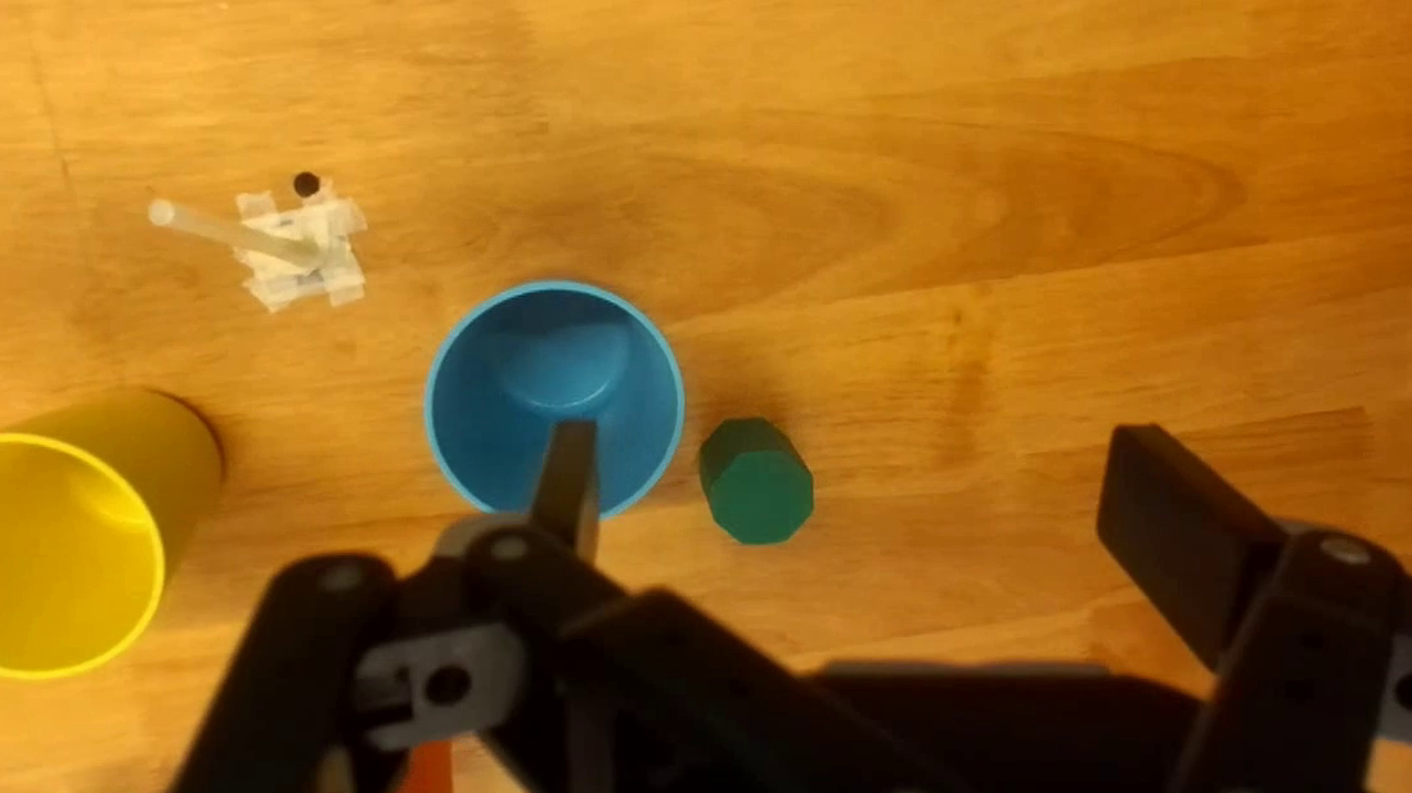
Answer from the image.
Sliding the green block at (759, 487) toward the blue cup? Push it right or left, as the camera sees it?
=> left
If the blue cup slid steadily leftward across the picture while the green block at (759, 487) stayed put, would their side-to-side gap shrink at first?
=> no
